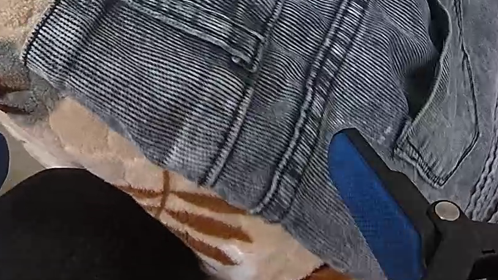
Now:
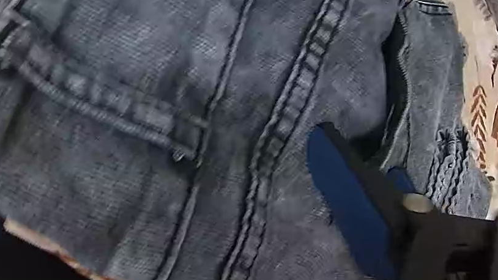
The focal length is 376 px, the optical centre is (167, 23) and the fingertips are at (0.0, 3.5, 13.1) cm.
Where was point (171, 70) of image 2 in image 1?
out of view
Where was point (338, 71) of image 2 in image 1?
[386, 4]
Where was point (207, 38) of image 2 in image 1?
out of view
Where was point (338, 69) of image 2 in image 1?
[386, 2]
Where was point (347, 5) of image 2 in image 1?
out of view
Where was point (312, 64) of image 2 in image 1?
out of view
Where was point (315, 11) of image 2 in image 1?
out of view
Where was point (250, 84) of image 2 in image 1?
[304, 11]
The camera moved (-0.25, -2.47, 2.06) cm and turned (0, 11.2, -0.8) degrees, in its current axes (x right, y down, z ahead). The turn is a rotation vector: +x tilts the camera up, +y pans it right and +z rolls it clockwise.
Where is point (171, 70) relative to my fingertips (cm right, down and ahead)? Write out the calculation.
Same point in image 1: out of view, so can't triangulate
Estimated depth ≈ 10.9 cm
Right of the camera = (x - centre x) · depth / focal length = (171 - 167) · 10.9 / 376 = 0.1 cm
Down from the camera = (y - centre y) · depth / focal length = (70 - 23) · 10.9 / 376 = 1.4 cm
Offset = (right, down, depth) - fingertips = (0.1, 1.4, 10.9) - (0.0, 3.5, 13.1) = (0.1, -2.1, -2.2) cm
If I closed now, would that point be between the fingertips? no
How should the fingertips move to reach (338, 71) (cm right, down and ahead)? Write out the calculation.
Same point in image 1: (386, 4)
Lens distortion: too large to triangulate
Estimated depth ≈ 13.7 cm
Right of the camera ≈ 6.8 cm
Down from the camera ≈ 1.9 cm
Offset = (right, down, depth) - fingertips = (6.8, 1.9, 13.7) - (0.0, 3.5, 13.1) = (6.8, -1.6, 0.6) cm
If I closed now, would that point be between the fingertips? no
